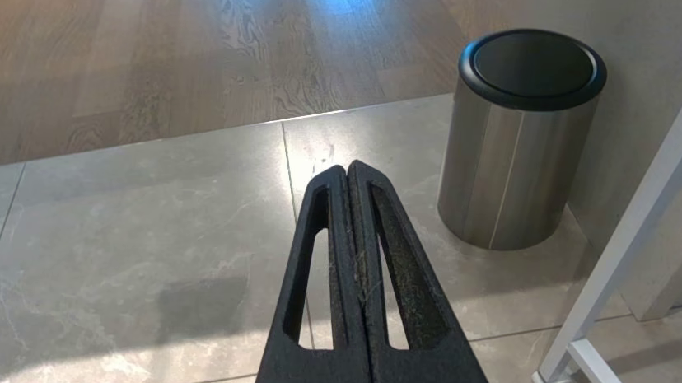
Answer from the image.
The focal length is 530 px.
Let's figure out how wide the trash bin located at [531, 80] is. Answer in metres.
0.193 meters

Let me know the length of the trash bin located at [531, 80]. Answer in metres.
0.348 meters

